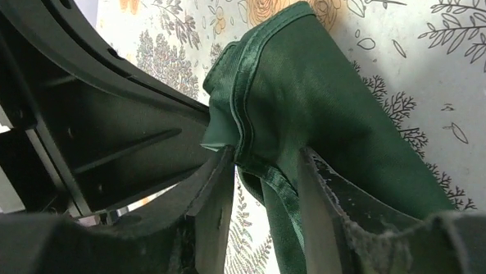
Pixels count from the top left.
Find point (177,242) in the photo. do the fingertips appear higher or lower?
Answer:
higher
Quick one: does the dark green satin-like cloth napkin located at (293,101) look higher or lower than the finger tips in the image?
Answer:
higher
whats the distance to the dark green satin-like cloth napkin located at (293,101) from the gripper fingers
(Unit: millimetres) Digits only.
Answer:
26
